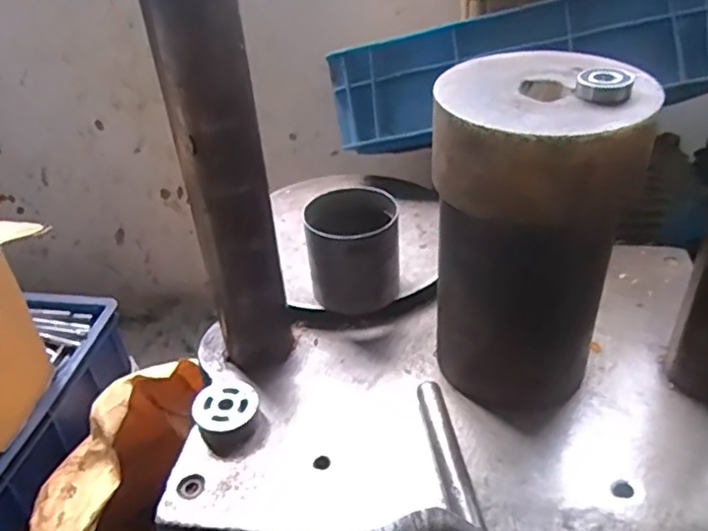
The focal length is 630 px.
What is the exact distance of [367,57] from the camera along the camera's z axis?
2.405ft

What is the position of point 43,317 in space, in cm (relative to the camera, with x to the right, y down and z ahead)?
(-43.2, 7.2, 88.3)

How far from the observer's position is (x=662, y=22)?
2.111 feet

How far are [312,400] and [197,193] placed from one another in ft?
0.659

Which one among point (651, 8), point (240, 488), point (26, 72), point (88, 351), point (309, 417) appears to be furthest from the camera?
point (26, 72)

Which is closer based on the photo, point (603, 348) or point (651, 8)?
point (603, 348)

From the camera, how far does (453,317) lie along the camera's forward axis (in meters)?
0.520

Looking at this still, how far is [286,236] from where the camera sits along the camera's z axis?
2.366 feet

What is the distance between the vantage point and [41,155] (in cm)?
119.6

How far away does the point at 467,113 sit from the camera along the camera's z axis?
40.1cm

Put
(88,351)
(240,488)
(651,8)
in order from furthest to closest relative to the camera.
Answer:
1. (88,351)
2. (651,8)
3. (240,488)

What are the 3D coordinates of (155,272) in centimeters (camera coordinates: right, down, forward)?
(-42.0, 1.5, 134.2)

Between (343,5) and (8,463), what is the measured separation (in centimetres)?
76.4

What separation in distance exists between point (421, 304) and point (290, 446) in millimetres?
198

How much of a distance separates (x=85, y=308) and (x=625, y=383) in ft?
2.374

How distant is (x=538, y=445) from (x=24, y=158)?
1.095 metres

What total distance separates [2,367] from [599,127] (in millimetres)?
667

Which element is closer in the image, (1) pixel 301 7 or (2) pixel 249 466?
(2) pixel 249 466

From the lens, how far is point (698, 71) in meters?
0.637

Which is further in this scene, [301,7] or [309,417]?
[301,7]

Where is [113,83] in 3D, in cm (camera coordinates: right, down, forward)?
(-41.6, -31.6, 109.7)

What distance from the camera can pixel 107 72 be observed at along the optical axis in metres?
1.077

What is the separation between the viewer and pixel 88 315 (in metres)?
0.913
